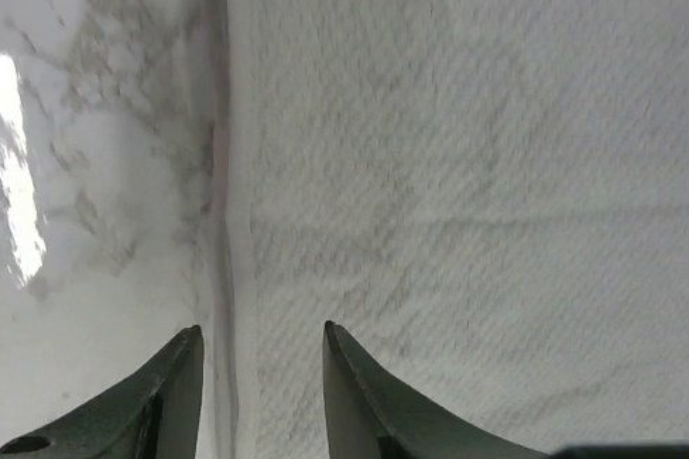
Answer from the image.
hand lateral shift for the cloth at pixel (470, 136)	0.07 m right
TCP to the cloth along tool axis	0.07 m
